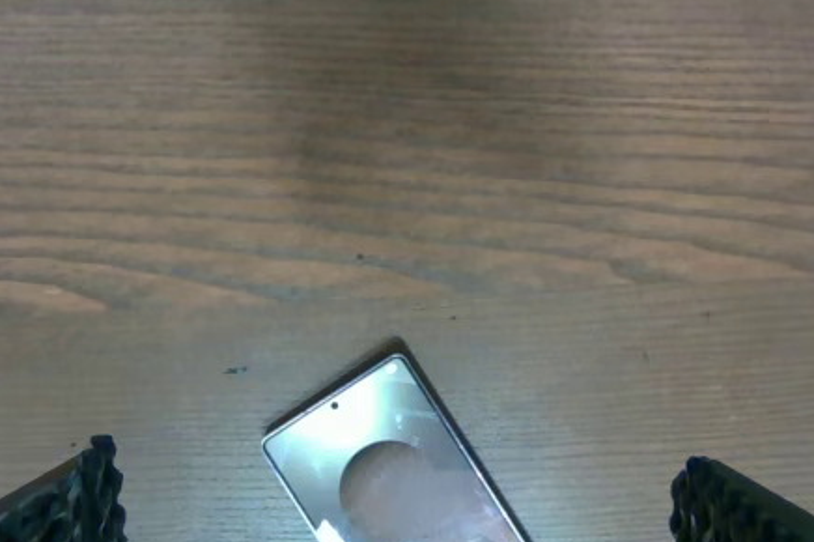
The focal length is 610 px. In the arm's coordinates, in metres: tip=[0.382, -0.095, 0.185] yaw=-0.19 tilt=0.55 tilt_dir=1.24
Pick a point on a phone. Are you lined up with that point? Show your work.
Phone: pixel (421, 537)
Going straight down, the gripper lands at: (378, 387)
Gap right in the picture ≈ 0.020 m
Gap up in the picture ≈ -0.068 m
Picture right, in the arm's axes = (cos(yaw), sin(yaw)) = (cos(-0.19), sin(-0.19)) = (0.982, -0.189)
Picture up, in the arm's axes = (-sin(yaw), cos(yaw)) = (0.189, 0.982)
Move = gap right × picture right + gap up × picture up = 0.020 × (0.982, -0.189) + (-0.068) × (0.189, 0.982) = (0.007, -0.071) m
New position = tip + move = (0.382, -0.095) + (0.007, -0.071) = (0.389, -0.166) m
Distance to move = √(0.007² + (-0.071)²) = 0.071 m
Lined up (within 0.02 m)? 0.071 ≥ 0.02, so no
